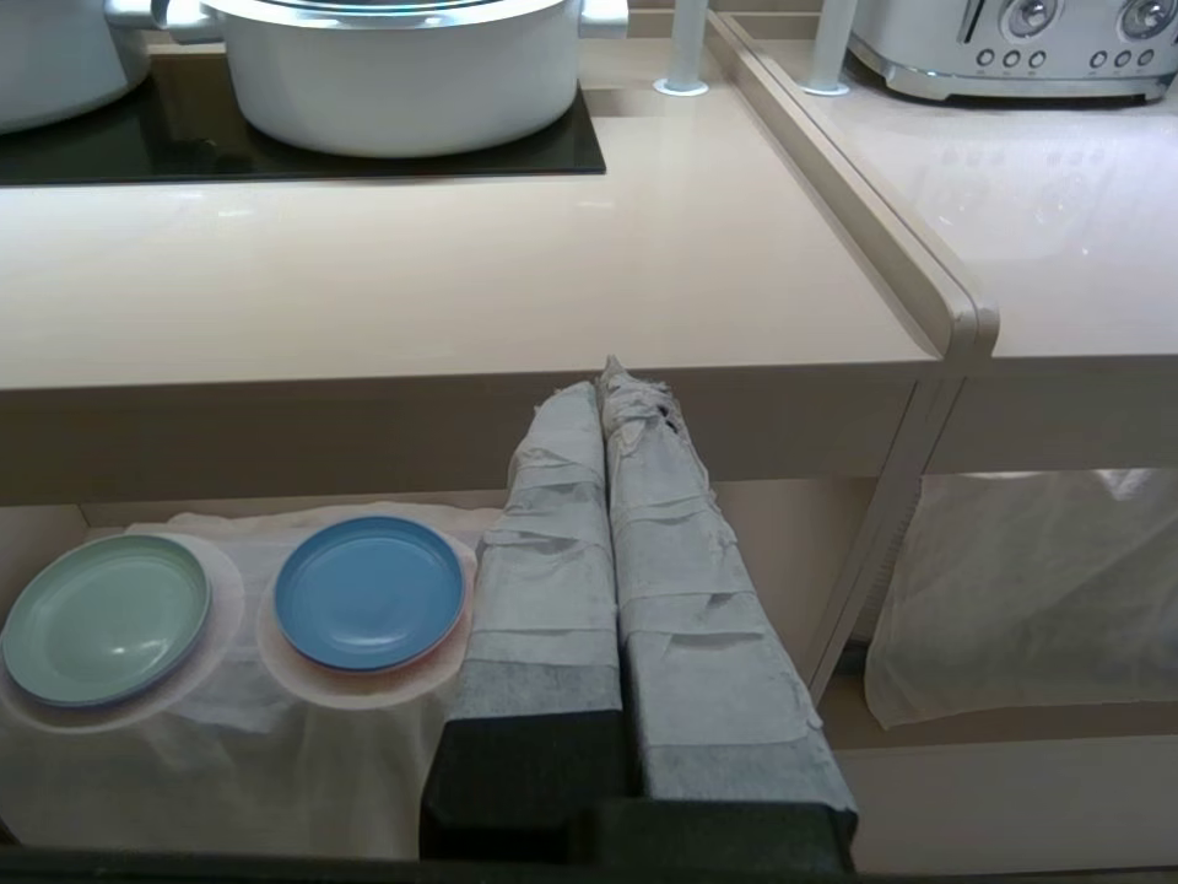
Planning a pinch grasp on the blue plate at (371, 591): how wide is it? No need to be exact. Say it as you would aloud.
nineteen centimetres

In this picture, how far from the camera is the mint-green plate at (109, 612)? No need to be exact. Say it as you would aloud.
eighty-one centimetres

How far apart are the blue plate at (371, 591) and the mint-green plate at (109, 612) in real space, point to point? No need to be exact. Say it as you would aloud.
twenty-seven centimetres

